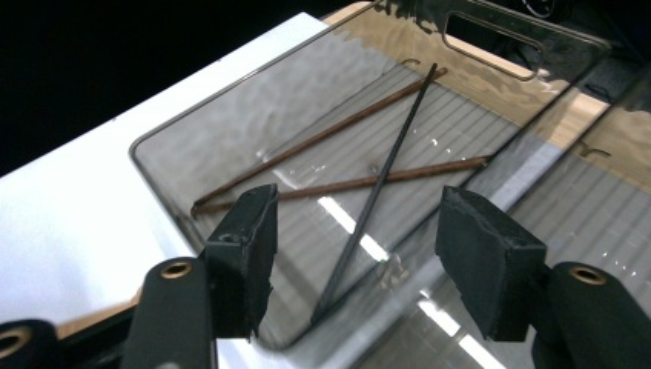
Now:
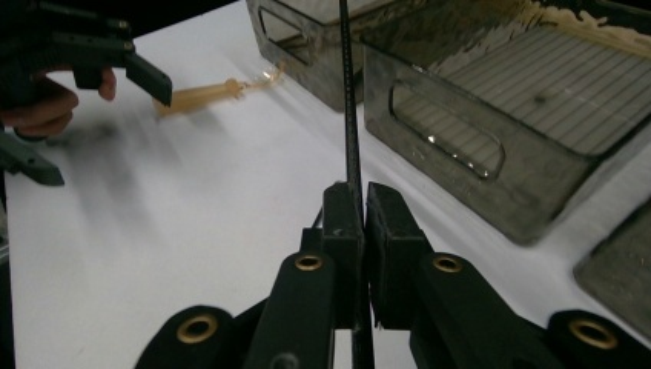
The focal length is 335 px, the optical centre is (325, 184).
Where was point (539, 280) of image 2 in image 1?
out of view
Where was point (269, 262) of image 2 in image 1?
out of view
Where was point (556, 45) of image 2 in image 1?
[616, 206]
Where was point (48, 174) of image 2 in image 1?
moved
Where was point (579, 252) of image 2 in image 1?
out of view
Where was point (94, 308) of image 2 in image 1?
out of view
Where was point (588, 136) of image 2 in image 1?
out of view
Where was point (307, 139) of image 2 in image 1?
out of view
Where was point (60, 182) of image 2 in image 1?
out of view
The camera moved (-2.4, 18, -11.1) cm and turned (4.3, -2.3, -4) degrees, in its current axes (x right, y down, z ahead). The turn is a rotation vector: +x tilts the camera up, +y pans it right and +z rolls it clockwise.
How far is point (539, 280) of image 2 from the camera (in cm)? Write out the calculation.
Same point in image 1: out of view, so can't triangulate
Depth: about 18.1 cm
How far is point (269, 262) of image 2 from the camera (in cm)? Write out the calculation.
Same point in image 1: out of view, so can't triangulate
Depth: about 20.8 cm
